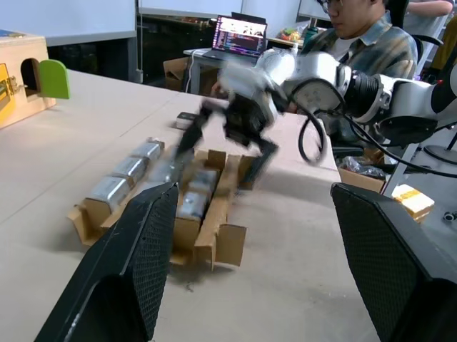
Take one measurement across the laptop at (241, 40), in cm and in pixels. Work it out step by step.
True size ~ 31.4 cm
Opposite edges: (213, 36), (265, 45)
Size in the image = sqrt((265 - 213)**2 + (45 - 36)**2) = 53 px
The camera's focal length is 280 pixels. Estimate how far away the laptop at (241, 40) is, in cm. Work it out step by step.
Depth = focal length * true size / size in the image = 280 * 31.4 / 53 = 165.9 cm
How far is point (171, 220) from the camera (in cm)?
9.6
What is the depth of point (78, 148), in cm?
43.3
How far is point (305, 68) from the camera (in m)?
0.350
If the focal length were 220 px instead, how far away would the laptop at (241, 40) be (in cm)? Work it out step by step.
Depth = focal length * true size / size in the image = 220 * 31.4 / 53 = 130.3 cm
